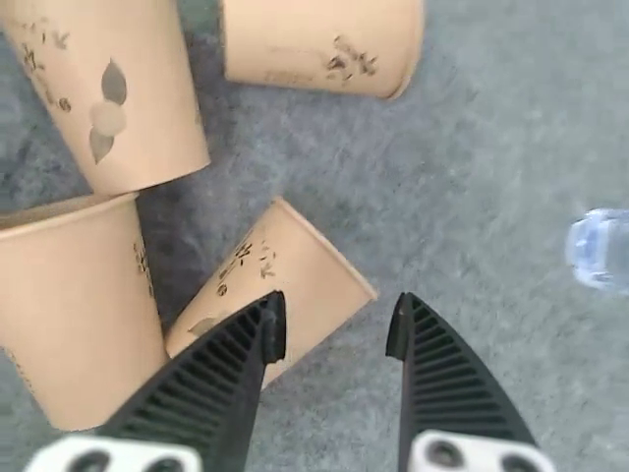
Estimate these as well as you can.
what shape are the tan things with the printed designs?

They're tapered cylinders, wider at the rim than at the base.

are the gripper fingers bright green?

No, they're black.

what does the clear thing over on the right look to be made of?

It looks like clear plastic or glass.

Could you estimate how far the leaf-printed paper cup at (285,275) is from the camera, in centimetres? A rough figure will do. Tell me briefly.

In this image, the depth of the leaf-printed paper cup at (285,275) is roughly 19 cm.

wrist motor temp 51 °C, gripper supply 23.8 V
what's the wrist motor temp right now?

The wrist motor is at 51 °C.

